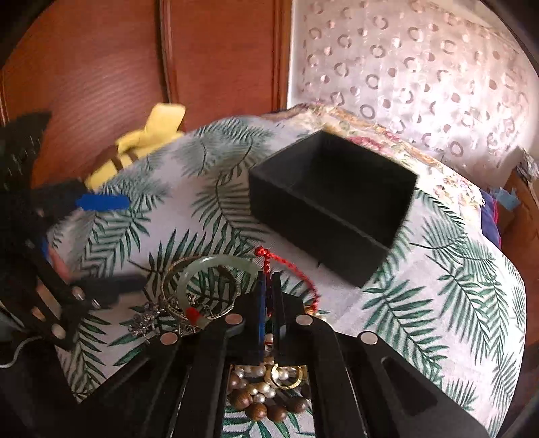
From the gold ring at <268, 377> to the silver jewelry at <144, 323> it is 97 mm.
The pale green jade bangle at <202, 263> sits 156 mm from the camera.
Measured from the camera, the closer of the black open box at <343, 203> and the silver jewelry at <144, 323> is the silver jewelry.
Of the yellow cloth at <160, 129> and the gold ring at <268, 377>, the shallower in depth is the gold ring.
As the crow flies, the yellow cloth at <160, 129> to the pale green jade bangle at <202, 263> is 538 mm.
